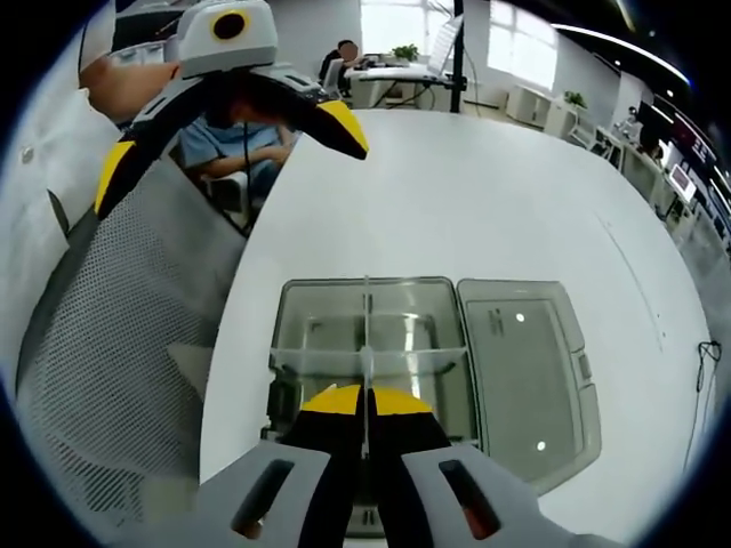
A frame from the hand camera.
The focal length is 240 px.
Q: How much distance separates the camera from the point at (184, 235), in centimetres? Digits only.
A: 18.2
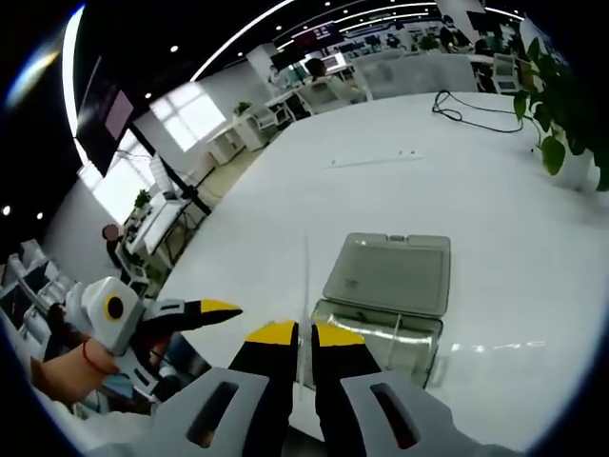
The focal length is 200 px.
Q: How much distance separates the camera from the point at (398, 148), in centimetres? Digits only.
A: 45.7
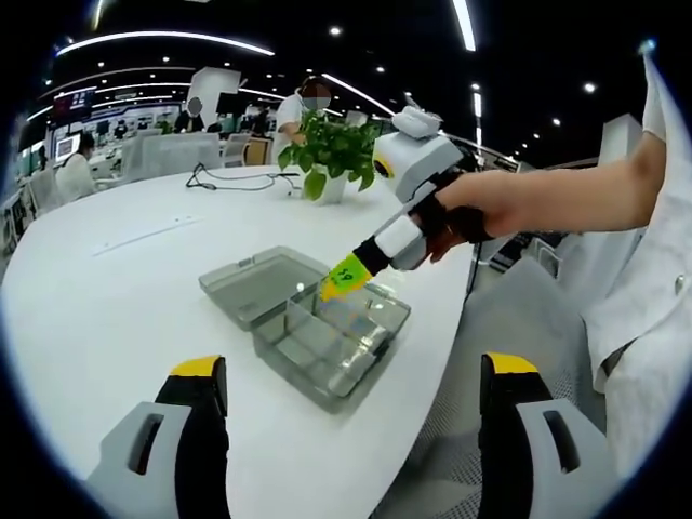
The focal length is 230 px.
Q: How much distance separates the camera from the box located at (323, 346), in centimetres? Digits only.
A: 23.9
